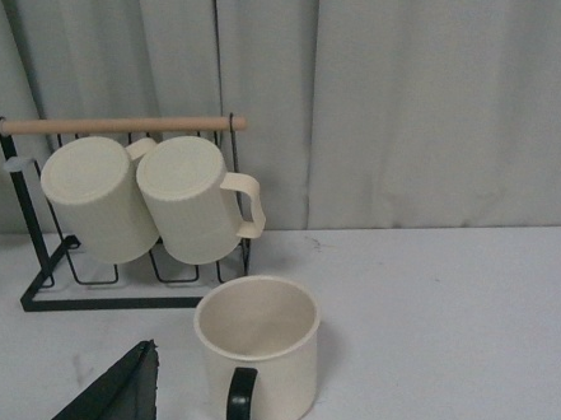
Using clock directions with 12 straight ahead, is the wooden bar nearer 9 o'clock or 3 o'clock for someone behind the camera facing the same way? 9 o'clock
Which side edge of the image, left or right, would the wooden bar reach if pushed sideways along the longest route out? Right
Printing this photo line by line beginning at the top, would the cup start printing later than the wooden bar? Yes
